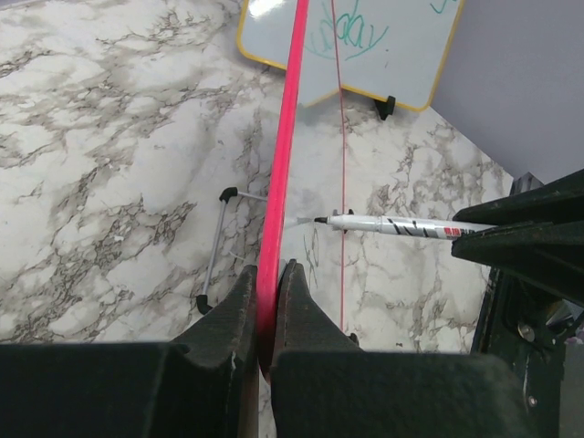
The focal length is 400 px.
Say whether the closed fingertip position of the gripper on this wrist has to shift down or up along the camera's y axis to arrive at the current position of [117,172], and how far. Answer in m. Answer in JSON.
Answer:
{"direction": "up", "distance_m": 0.069}

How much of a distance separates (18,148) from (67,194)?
6.7cm

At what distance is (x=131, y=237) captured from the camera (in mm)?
384

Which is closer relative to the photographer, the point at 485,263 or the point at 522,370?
the point at 485,263

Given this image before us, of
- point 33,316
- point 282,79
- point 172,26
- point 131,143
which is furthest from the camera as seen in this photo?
point 282,79

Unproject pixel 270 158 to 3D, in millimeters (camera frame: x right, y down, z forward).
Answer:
(-28, -80, 522)

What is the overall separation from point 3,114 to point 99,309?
0.743ft

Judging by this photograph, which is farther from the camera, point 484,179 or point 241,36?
point 484,179

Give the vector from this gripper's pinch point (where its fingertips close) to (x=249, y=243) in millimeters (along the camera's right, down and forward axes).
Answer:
(-40, 6, 292)

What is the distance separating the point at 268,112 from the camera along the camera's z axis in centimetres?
56.9

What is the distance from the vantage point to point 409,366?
0.114 ft

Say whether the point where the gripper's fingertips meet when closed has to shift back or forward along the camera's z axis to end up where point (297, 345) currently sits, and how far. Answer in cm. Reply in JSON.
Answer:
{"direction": "back", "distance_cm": 7.1}

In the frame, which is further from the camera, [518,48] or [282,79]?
[518,48]

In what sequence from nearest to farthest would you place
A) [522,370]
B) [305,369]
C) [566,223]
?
[305,369]
[566,223]
[522,370]

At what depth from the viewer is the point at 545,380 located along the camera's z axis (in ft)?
1.74

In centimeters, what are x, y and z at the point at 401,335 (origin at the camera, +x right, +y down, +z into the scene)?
(13.0, 13.9, 46.9)

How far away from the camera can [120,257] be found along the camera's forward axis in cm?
36.9

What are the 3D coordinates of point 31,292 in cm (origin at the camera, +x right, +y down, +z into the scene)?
(-21.4, 6.0, 32.1)

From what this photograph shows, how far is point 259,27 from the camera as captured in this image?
582 mm

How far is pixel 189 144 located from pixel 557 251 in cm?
39.5

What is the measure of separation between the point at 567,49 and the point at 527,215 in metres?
0.66

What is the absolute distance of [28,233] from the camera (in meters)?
0.34

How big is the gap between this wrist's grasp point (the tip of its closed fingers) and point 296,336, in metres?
0.07

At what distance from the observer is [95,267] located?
35.4 centimetres

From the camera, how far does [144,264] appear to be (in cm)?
37.6

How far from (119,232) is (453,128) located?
0.67 m

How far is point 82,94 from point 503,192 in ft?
2.36
